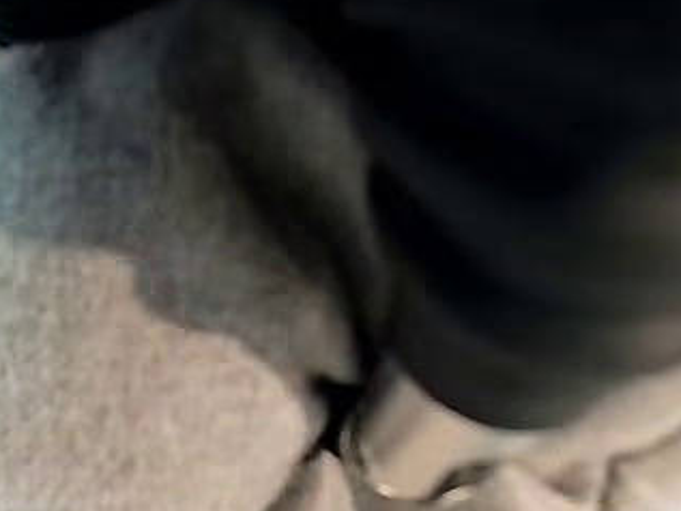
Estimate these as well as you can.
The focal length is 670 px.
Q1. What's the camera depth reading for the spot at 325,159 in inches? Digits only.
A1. 2.9

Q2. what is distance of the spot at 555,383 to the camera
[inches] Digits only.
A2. 2.7

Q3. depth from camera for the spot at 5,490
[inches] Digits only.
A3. 2.7

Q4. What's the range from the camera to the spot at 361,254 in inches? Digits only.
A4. 3.0

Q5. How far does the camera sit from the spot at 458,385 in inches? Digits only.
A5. 2.9

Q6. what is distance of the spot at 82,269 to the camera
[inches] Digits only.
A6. 2.9

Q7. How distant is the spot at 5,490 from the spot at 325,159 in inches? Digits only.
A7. 2.0

